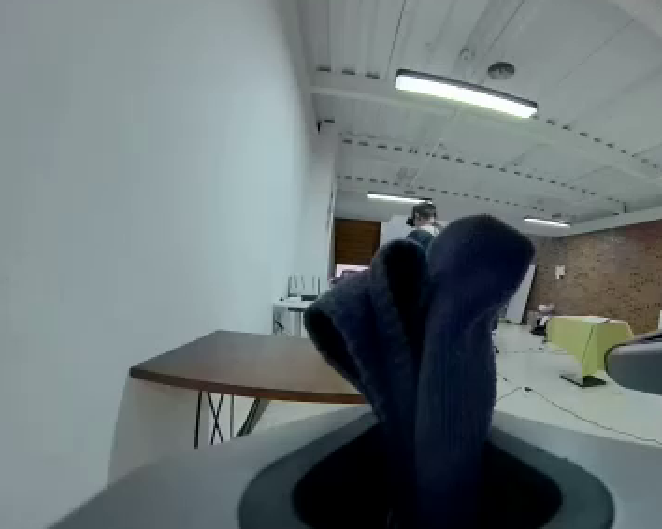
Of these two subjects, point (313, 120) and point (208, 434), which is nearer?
point (208, 434)

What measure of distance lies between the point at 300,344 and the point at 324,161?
2817 mm

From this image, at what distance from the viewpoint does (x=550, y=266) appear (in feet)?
17.84

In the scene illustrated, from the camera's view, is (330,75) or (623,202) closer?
(330,75)

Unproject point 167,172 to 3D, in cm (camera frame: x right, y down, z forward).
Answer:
(-52.9, -28.3, 87.4)

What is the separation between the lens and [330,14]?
185.9 cm

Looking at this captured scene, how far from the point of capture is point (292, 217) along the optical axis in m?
2.84

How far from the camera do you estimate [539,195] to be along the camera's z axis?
163.28 inches

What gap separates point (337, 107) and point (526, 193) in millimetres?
3628

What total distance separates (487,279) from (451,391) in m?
0.03

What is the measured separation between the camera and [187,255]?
1.07 metres

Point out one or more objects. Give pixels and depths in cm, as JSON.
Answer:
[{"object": "cloth", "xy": [434, 337], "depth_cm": 7.3}]

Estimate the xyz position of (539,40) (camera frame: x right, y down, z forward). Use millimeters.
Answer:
(1504, -1850, 1470)

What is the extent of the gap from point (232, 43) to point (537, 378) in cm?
385.3

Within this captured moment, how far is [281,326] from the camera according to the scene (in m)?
2.38

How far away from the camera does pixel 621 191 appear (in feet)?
10.16

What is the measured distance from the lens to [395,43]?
2.02 metres

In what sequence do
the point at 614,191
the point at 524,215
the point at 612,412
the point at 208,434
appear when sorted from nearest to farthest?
the point at 208,434 < the point at 612,412 < the point at 614,191 < the point at 524,215
